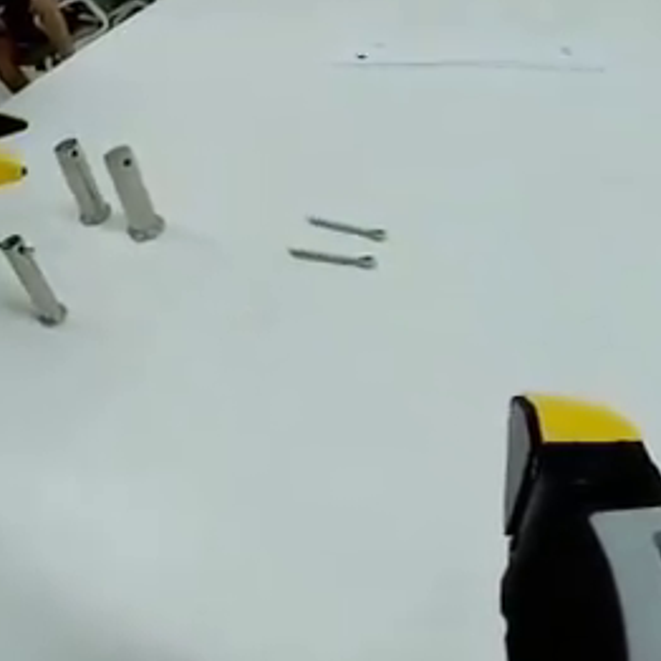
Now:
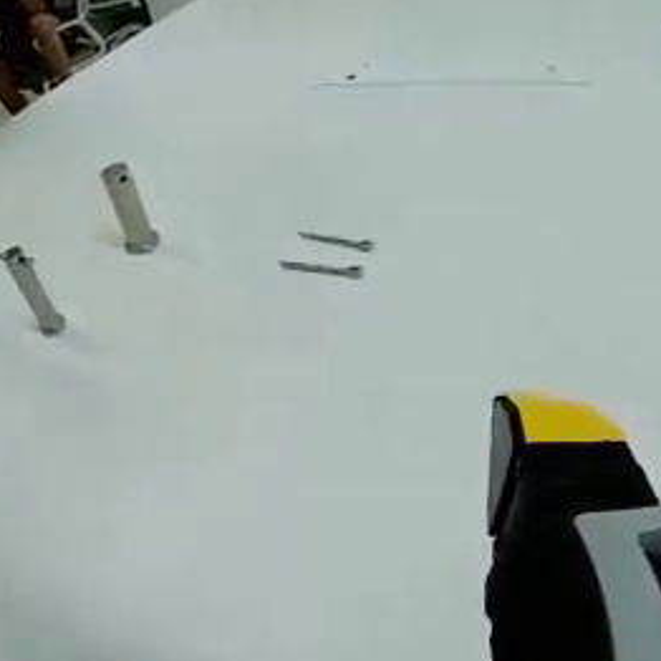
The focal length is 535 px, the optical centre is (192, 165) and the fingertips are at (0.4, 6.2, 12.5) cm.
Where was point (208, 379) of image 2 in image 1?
[215, 373]
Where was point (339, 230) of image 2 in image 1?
[350, 218]
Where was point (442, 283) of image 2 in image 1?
[455, 275]
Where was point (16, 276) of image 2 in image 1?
[15, 265]
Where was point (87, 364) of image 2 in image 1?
[89, 354]
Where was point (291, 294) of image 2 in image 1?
[300, 284]
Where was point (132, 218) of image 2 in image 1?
[136, 203]
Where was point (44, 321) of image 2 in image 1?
[44, 311]
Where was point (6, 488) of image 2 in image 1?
[4, 478]
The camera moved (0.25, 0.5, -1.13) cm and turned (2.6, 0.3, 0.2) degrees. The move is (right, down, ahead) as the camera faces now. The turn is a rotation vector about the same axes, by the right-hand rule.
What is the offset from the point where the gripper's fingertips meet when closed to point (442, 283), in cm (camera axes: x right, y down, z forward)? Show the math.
Match in image 1: (455, 275)
Lens distortion: noticeable, but triangulation still works here
Corrected for the turn = (455, 275) rotated by (-2.6, -0.3, -0.2) degrees = (455, 299)
Parallax in y = 299 − 283 = 16 px
Pixels from centre = 299 − 165 = 134 px
Depth = (focal length × move down − pixels from centre × move ahead) / parallax = (535 × 0.5 − 134 × (-1.13)) / 16 = (267.5 − (-151.42)) / 16 = 418.92 / 16 = 26.2 cm
Right of the camera ≈ 13.6 cm
Down from the camera ≈ 6.4 cm
From the fingertips = (right, down, depth) − fingertips = (13.6, 6.4, 26.2) − (0.4, 6.2, 12.5) = (13.2, 0.2, 13.7) cm
Between the fingers? no
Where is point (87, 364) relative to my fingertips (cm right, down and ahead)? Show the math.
Match in image 1: (89, 354)
Lens distortion: noticeable, but triangulation still works here
Corrected for the turn = (89, 354) rotated by (-2.6, -0.3, -0.2) degrees = (85, 382)
Parallax in y = 382 − 364 = 18 px
Pixels from centre = 382 − 165 = 217 px
Depth = (focal length × move down − pixels from centre × move ahead) / parallax = (535 × 0.5 − 217 × (-1.13)) / 18 = (267.5 − (-245.21)) / 18 = 512.71 / 18 = 28.5 cm
Right of the camera ≈ -6.0 cm
Down from the camera ≈ 11.3 cm
From the fingertips = (right, down, depth) − fingertips = (-6.0, 11.3, 28.5) − (0.4, 6.2, 12.5) = (-6.4, 5.1, 16.0) cm
Between the fingers? no
